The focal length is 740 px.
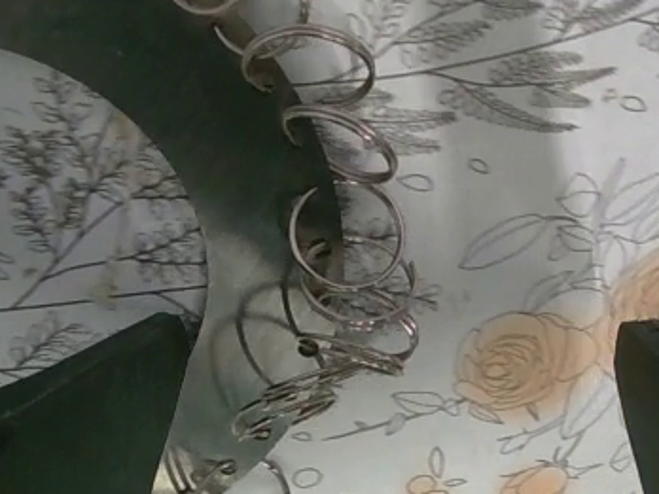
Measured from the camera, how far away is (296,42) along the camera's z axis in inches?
5.32

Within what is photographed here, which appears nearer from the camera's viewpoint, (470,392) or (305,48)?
(305,48)

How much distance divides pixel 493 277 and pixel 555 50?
49 mm

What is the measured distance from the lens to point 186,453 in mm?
166

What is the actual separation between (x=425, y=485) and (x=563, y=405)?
38mm

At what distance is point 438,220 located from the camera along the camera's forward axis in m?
0.151

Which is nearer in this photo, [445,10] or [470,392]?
[445,10]

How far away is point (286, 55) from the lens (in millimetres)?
136

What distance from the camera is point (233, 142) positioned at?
140 millimetres

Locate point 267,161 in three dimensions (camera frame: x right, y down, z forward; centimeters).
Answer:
(-1.1, -1.6, 14.2)

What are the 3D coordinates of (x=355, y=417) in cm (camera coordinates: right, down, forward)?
(0.6, 3.8, 16.7)

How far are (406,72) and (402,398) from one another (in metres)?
0.073

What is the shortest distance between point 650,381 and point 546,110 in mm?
56

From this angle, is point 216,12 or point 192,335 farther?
point 192,335

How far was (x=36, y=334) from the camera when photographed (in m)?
0.153

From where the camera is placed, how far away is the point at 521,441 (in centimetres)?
17.4

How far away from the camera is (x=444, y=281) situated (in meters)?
0.156

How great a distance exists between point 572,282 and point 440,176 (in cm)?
4.0

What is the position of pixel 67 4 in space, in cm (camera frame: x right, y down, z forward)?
(-4.4, -4.1, 12.8)

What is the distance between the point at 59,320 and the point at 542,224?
10.0 cm

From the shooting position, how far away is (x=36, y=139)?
138mm
